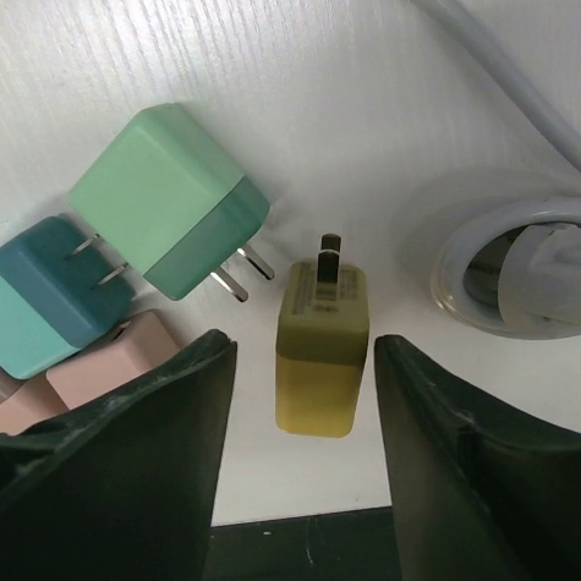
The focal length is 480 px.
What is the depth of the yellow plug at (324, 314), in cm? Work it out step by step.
Real size ≈ 6.3 cm
Opposite edges: (314, 434), (332, 234)
Apparent size = sqrt((332 - 314)^2 + (434 - 234)^2) = 201 px
Distance = focal length * real size / apparent size = 480 * 6.3 / 201 = 15.0 cm
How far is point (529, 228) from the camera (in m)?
0.131
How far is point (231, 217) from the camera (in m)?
0.135
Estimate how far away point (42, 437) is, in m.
0.068
